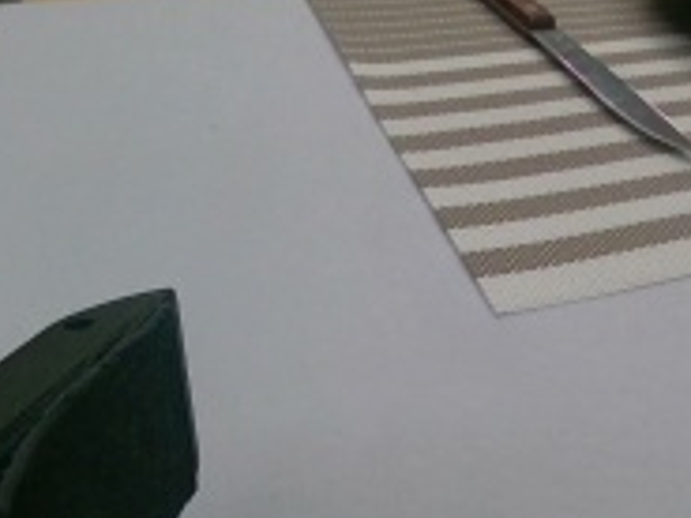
Which is at less depth: the surface at (x=279, y=125) or the surface at (x=561, y=456)? Answer in a sentence. Answer: The surface at (x=561, y=456) is closer.
the depth at the surface at (x=114, y=365)? Tell me briefly. Answer: Close to 80 mm.
Depth to the surface at (x=238, y=433), please. Tell me briefly. Answer: 179 mm.
How far does the surface at (x=76, y=65) lie from the point of view of this shot? Tell me briefly. Answer: 330 mm, roughly.
Check whether the distance from the camera to the surface at (x=467, y=377) exceeds 270 mm. Answer: Nope
Under 79 mm from the camera, the surface at (x=677, y=343)? Answer: Nope
How far do you reckon the surface at (x=677, y=343) is from the surface at (x=279, y=125)? Tell me briefly. Answer: About 154 mm, straight-line.
